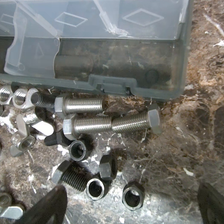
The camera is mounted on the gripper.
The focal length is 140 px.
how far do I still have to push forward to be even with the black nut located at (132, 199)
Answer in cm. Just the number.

2.7

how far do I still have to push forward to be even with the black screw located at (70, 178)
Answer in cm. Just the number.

4.1

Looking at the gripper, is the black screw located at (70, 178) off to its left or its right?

left

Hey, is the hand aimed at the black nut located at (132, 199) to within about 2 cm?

no

